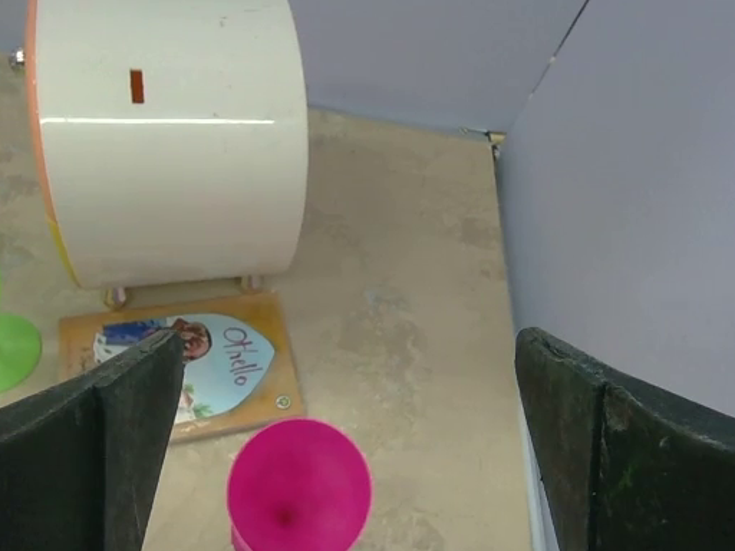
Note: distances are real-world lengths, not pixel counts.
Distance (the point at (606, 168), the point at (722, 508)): 51.9cm
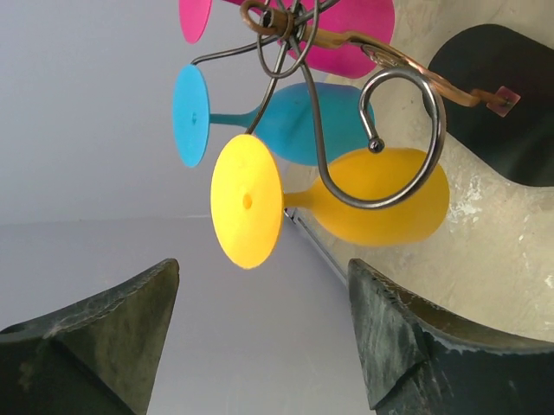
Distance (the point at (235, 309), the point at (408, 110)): 39.9cm
